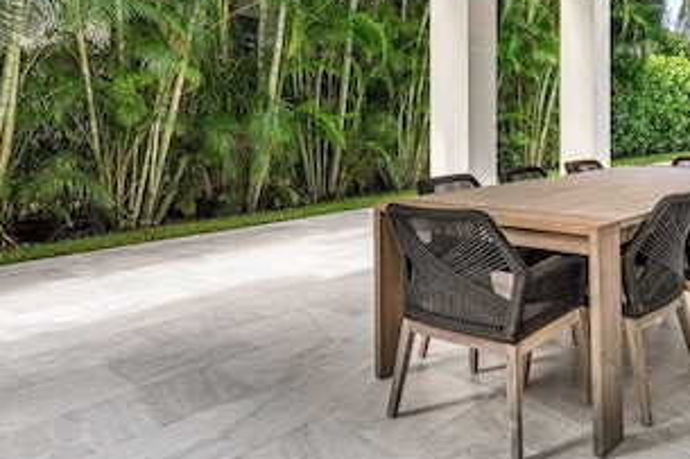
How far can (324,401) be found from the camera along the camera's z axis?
255 centimetres

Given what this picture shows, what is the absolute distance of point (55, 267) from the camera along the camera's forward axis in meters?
4.78

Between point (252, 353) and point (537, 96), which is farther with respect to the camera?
point (537, 96)

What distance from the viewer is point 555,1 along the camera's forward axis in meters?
8.58

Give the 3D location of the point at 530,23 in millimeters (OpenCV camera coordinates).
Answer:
(2225, -2460, 7547)

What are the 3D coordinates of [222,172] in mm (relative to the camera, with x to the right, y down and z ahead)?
(-1058, -542, 6315)

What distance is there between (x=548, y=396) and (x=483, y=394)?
0.79 ft

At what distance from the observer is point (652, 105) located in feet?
41.1

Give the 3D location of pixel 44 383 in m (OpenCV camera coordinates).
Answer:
(-1.11, 0.56, 2.89)

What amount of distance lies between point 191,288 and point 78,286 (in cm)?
67

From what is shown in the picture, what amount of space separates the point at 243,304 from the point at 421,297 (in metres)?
1.77

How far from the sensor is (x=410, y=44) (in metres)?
6.77

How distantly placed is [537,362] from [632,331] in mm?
708

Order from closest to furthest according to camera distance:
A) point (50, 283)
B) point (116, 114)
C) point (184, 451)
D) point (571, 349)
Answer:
1. point (184, 451)
2. point (571, 349)
3. point (50, 283)
4. point (116, 114)

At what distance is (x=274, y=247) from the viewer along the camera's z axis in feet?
17.2

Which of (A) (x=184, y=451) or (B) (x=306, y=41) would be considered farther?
(B) (x=306, y=41)

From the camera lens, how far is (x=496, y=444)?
214cm

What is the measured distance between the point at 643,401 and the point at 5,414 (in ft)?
7.11

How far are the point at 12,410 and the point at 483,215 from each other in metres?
1.83

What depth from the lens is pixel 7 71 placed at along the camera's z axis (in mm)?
4779

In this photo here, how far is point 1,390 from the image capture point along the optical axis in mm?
2845

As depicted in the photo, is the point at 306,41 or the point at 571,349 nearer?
the point at 571,349

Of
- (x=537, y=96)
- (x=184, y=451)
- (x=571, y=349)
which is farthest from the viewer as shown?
(x=537, y=96)
